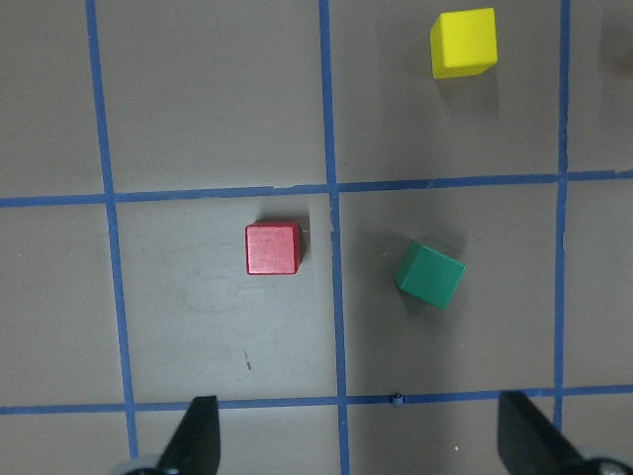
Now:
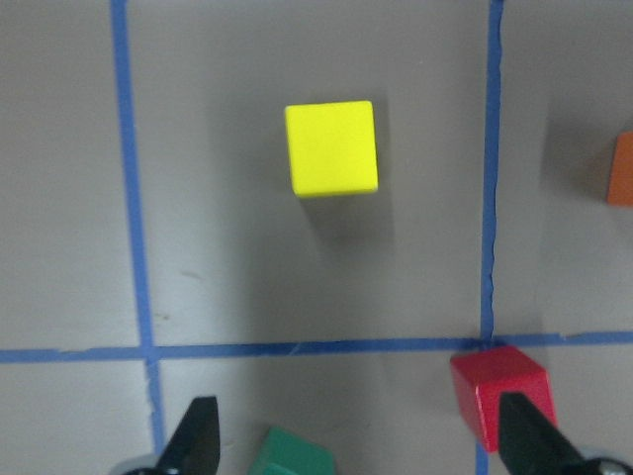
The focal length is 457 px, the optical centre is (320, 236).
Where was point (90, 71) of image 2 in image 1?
out of view
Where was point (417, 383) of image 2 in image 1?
[515, 213]
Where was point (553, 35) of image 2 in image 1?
out of view
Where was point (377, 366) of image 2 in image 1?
[483, 199]
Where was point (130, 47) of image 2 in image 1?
out of view
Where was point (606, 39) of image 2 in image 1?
out of view
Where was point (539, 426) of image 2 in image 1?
on the gripper
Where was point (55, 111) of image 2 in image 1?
out of view
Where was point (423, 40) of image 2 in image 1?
out of view
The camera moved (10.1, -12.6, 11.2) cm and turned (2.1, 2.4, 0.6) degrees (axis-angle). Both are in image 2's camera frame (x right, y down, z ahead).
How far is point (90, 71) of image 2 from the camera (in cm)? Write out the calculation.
Same point in image 1: out of view, so can't triangulate
Estimated depth ≈ 33.3 cm
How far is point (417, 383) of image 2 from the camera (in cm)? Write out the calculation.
Same point in image 1: (515, 213)
Lens distortion: small
Corrected for the turn = (515, 213) rotated by (-2.1, -2.4, -0.6) degrees = (492, 228)
Parallax in y = 228 − 383 = -155 px
Pixels from centre = 228 − 236 = -8 px
Depth = (focal length × move down − pixels from centre × move ahead) ÷ parallax = (457 × (-12.6) − (-8) × 11.2) ÷ (-155) = (-5758.2 − (-89.6)) ÷ (-155) = -5668.6 ÷ (-155) = 36.6 cm
